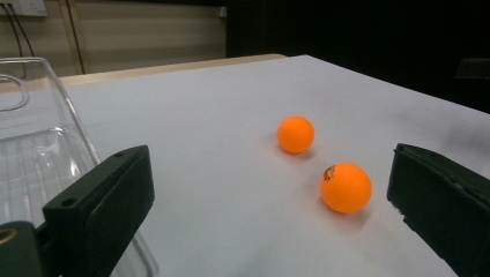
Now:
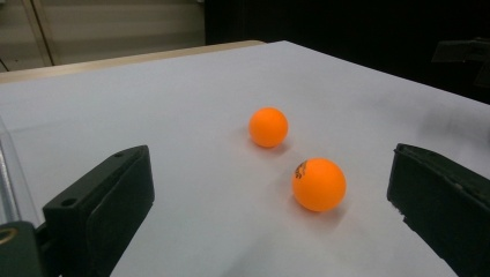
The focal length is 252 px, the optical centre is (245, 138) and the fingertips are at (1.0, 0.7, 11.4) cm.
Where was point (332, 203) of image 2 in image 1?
[358, 205]
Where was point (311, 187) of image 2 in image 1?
[339, 190]
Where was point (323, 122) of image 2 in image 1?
[346, 132]
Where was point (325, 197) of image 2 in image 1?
[352, 200]
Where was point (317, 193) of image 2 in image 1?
[345, 194]
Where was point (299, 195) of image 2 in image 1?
[327, 197]
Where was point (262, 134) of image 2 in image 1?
[290, 140]
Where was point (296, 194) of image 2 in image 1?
[324, 196]
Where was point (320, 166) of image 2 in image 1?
[348, 170]
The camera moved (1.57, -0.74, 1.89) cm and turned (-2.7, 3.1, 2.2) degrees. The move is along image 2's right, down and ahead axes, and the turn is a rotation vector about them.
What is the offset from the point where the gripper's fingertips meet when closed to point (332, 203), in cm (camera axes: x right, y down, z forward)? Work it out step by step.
In image 1: (358, 205)
Lens distortion: small
With the camera's turn undone = (358, 205) rotated by (2.7, -3.1, -2.2) degrees = (343, 187)
Parallax in y = 187 − 203 = -16 px
Pixels from centre = 187 − 138 = 49 px
Depth = (focal length × move down − pixels from centre × move ahead) ÷ parallax = (252 × (-0.74) − 49 × 1.89) ÷ (-16) = (-186.48 − 92.61) ÷ (-16) = -279.09 ÷ (-16) = 17.4 cm
Right of the camera = (x − centre x) × depth ÷ focal length = (332 − 245) × 17.4 ÷ 252 = 6.0 cm
Down from the camera = (y − centre y) × depth ÷ focal length = (203 − 138) × 17.4 ÷ 252 = 4.5 cm
Offset = (right, down, depth) − fingertips = (6.0, 4.5, 17.4) − (1.0, 0.7, 11.4) = (5.0, 3.8, 6.0) cm
If I closed now, would that point be between the fingertips? no
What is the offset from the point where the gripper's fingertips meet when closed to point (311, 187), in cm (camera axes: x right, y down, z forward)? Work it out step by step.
In image 1: (339, 190)
Lens distortion: small
With the camera's turn undone = (339, 190) rotated by (2.7, -3.1, -2.2) degrees = (325, 174)
Parallax in x = 325 − 311 = 14 px
Pixels from centre = 325 − 245 = 80 px
Depth = (focal length × move right − pixels from centre × move ahead) ÷ parallax = (252 × 1.57 − 80 × 1.89) ÷ 14 = (395.64 − 151.2) ÷ 14 = 244.44 ÷ 14 = 17.5 cm
Right of the camera = (x − centre x) × depth ÷ focal length = (311 − 245) × 17.5 ÷ 252 = 4.6 cm
Down from the camera = (y − centre y) × depth ÷ focal length = (187 − 138) × 17.5 ÷ 252 = 3.4 cm
Offset = (right, down, depth) − fingertips = (4.6, 3.4, 17.5) − (1.0, 0.7, 11.4) = (3.6, 2.7, 6.1) cm
If I closed now, would that point be between the fingertips? no
